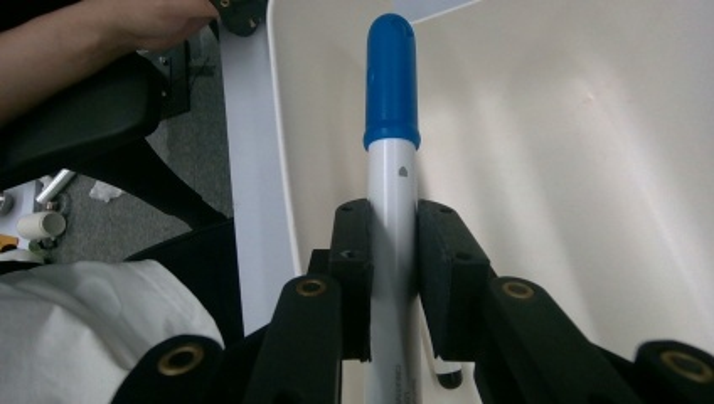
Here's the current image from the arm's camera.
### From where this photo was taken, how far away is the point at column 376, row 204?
Approx. 97 mm.

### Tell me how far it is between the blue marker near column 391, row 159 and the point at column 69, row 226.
Approx. 1477 mm.

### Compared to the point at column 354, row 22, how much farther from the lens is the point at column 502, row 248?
Approx. 49 mm.

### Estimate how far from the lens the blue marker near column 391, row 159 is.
Approx. 101 mm.

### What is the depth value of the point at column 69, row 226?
Approx. 1212 mm.

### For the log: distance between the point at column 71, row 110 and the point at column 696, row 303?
Approx. 468 mm.

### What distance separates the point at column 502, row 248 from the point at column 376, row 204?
Approx. 158 mm.

